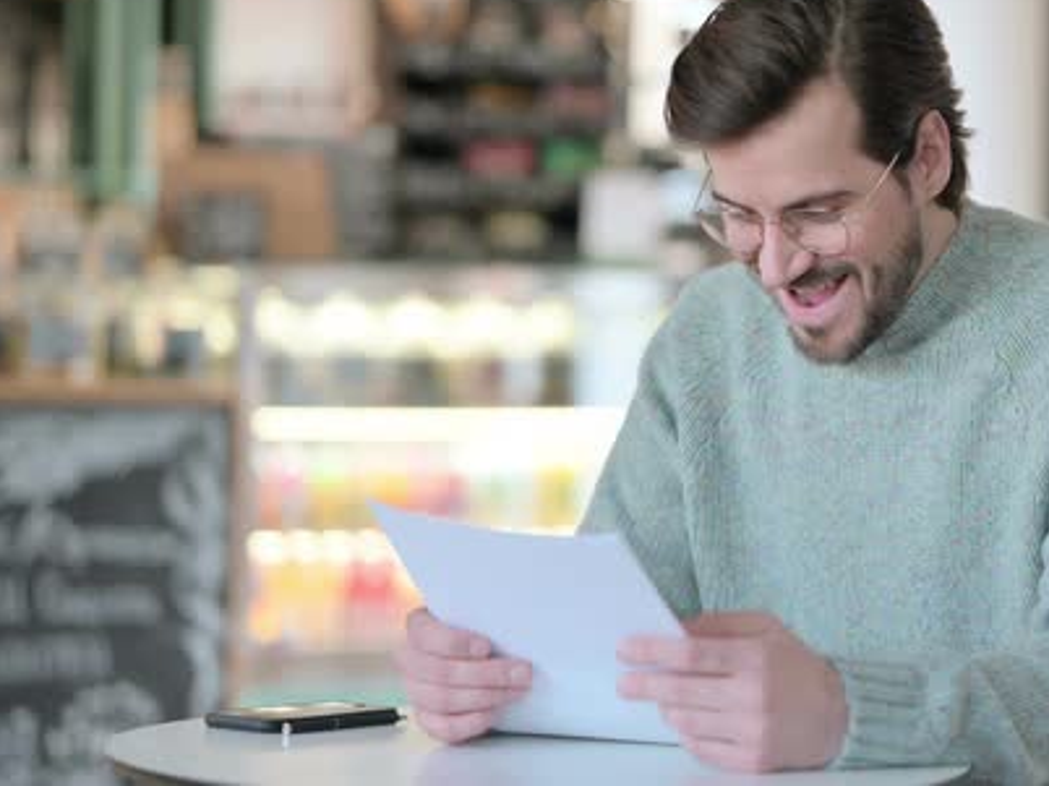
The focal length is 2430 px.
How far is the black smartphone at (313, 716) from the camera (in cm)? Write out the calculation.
Edge pixels: (205, 723), (400, 712)
Real size across the line of sight ≈ 16.3 cm
Size in the image = √((400 - 205)² + (723 - 712)²) = 195 px
Distance from the camera = focal length · real size / size in the image = 2430 · 16.3 / 195 = 203.1 cm
